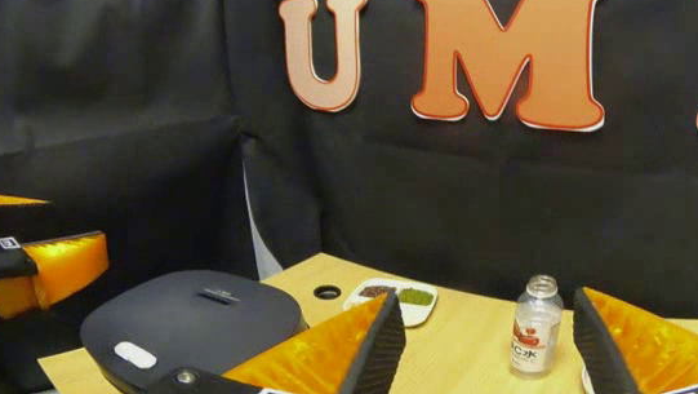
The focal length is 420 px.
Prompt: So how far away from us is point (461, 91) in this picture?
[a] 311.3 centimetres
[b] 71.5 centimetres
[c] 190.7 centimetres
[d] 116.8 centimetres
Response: [b] 71.5 centimetres

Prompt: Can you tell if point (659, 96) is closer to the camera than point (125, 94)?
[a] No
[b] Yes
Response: [b] Yes

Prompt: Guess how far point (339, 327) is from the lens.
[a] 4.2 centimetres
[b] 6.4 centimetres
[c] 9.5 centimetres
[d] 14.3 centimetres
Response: [d] 14.3 centimetres

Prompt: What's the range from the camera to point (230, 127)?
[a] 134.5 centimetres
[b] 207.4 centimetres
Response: [a] 134.5 centimetres

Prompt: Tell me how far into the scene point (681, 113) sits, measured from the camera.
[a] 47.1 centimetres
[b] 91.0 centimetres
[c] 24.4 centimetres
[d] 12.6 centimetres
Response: [a] 47.1 centimetres

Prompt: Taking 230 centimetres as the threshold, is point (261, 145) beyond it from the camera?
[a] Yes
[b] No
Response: [b] No

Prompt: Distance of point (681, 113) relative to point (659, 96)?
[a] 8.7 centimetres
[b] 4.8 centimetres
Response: [b] 4.8 centimetres

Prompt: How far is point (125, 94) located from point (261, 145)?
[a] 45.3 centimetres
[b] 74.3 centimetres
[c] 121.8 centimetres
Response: [a] 45.3 centimetres

